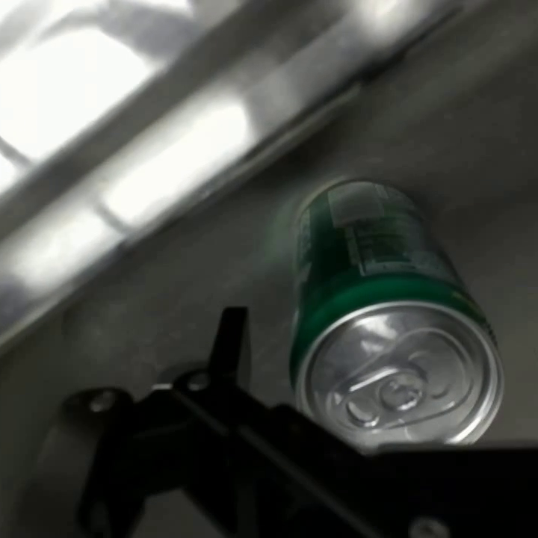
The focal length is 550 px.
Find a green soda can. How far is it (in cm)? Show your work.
Pixel: (396, 365)
Edge pixels: (296, 319), (478, 307)
Span in the image = √((478 - 296)² + (319 - 307)²) = 182 px
True span ≈ 4.8 cm
Depth = focal length · true span / span in the image = 550 · 4.8 / 182 = 14.5 cm
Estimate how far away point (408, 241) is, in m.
0.166
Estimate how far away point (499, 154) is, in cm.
21.7
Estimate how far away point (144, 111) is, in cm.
9.6
